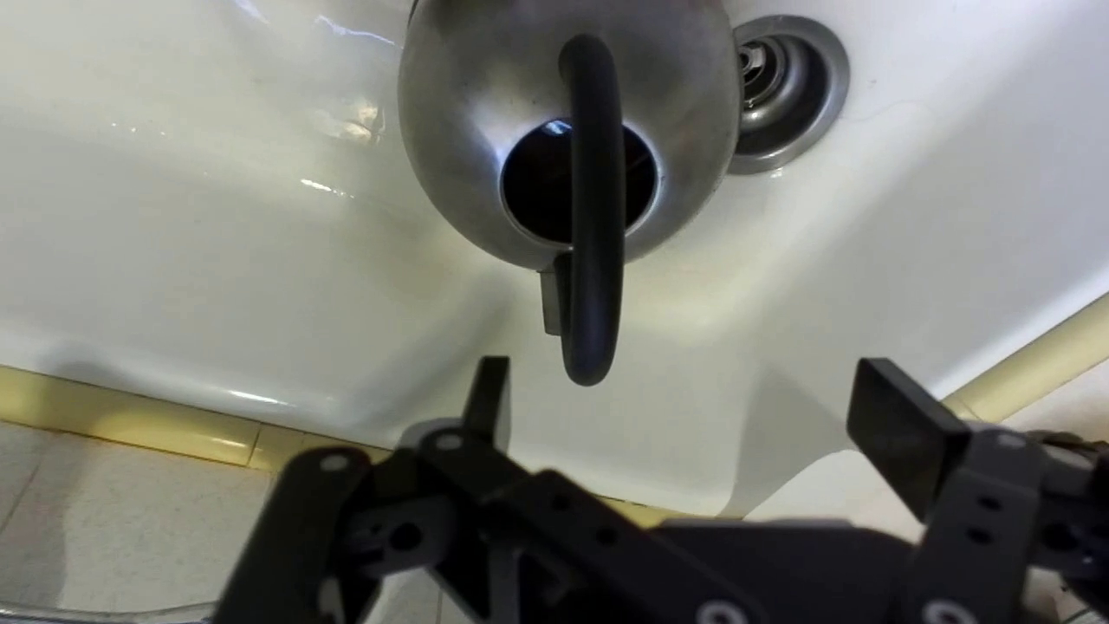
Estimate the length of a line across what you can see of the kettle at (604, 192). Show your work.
Physical size ≈ 14.9 cm
Edge pixels: (426, 192), (711, 192)
Size in pixels = 711 - 426 = 285 px
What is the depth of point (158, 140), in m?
0.407
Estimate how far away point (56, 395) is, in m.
0.338
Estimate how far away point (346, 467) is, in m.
0.106
